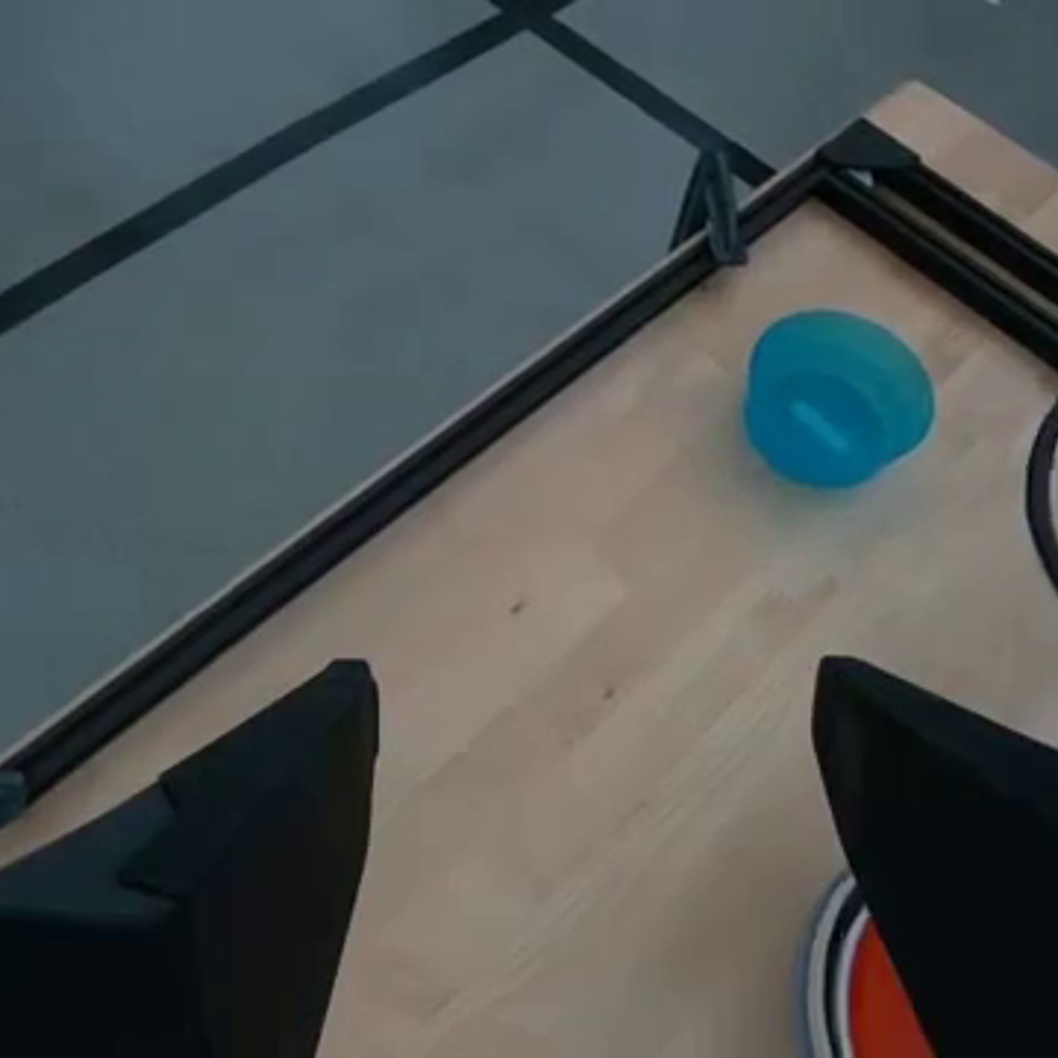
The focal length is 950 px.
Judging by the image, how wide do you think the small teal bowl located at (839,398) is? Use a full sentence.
To grasp the small teal bowl located at (839,398), the gripper must open about 12cm.
